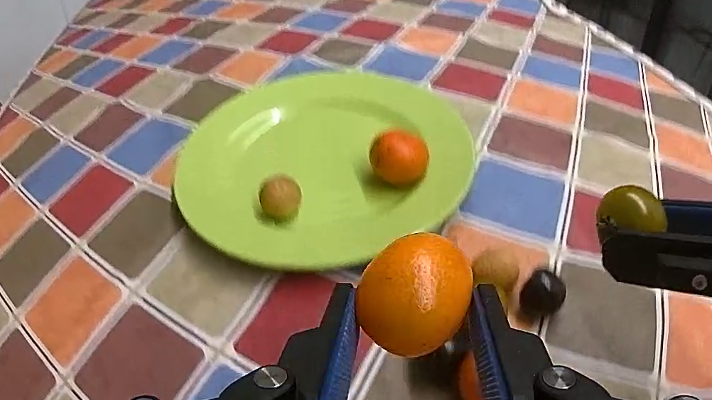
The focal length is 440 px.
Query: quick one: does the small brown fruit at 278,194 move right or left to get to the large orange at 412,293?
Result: Right
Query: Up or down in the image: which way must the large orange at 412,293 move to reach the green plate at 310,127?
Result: Up
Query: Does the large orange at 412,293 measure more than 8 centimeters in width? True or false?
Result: False
